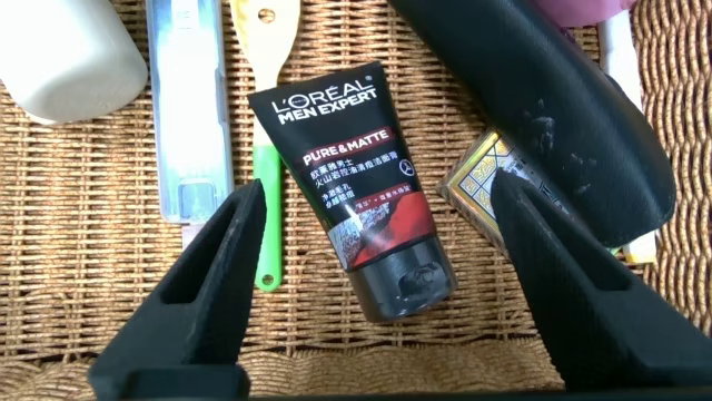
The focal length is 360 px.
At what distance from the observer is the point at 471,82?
0.183m

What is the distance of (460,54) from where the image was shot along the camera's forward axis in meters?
0.178

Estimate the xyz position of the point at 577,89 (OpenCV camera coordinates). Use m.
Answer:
(0.100, -0.048, 0.156)

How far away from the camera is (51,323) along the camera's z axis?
190mm

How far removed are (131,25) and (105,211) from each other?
103 millimetres

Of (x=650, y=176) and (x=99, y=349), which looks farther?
(x=99, y=349)

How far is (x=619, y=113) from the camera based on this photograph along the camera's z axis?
0.508 feet

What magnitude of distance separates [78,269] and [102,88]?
0.320 ft

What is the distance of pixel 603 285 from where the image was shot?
0.084 metres

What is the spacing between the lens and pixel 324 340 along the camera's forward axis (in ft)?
0.660

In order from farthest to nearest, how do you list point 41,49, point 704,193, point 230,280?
1. point 704,193
2. point 41,49
3. point 230,280

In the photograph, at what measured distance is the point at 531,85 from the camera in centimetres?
16.3

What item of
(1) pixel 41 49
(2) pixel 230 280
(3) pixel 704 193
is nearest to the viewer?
(2) pixel 230 280

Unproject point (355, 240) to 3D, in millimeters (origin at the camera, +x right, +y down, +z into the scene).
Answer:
(3, 17, 151)

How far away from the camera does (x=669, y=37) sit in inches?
7.79

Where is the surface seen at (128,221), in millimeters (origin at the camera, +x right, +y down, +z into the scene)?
(-120, 12, 195)

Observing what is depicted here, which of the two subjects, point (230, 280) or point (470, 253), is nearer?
point (230, 280)

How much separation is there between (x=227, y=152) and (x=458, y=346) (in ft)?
0.549

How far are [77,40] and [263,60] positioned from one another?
84 mm

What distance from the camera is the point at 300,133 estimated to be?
0.489 ft

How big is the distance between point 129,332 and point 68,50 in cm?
14.2

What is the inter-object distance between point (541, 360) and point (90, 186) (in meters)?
0.260
